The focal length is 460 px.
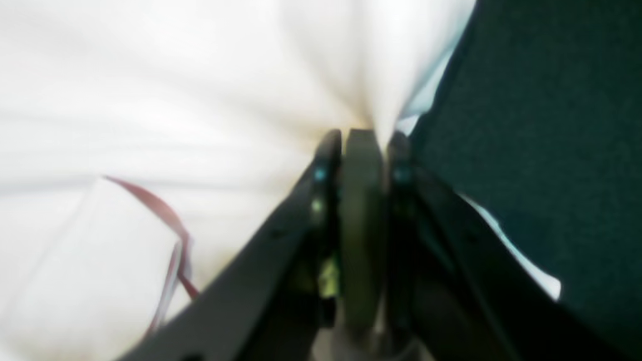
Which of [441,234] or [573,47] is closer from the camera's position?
[441,234]

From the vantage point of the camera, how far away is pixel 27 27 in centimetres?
14.4

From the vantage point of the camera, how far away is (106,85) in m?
0.13

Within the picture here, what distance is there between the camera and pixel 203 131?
0.423 feet

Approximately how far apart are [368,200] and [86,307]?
0.303 feet

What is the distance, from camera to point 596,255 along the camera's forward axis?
114 mm

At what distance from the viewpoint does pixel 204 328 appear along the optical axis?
6.4cm

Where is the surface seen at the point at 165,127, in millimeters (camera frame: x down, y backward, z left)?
(-14, -131, 42)

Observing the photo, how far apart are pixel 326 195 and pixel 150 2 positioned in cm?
7.6

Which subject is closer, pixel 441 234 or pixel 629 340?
pixel 441 234

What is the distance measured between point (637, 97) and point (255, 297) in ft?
0.35

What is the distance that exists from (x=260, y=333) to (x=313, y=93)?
7.3cm

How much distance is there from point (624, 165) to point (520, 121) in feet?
0.10

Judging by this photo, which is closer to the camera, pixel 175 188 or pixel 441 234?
pixel 441 234

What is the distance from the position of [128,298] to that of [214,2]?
85 mm

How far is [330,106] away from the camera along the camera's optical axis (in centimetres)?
12.1

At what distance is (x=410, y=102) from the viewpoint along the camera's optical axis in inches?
4.57

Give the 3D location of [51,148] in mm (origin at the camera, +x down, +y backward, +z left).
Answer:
(-9, -139, 75)

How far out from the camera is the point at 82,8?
0.444ft

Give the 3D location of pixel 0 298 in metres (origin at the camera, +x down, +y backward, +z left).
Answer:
(0.036, -0.147, 0.096)

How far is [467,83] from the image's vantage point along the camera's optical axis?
0.12 m
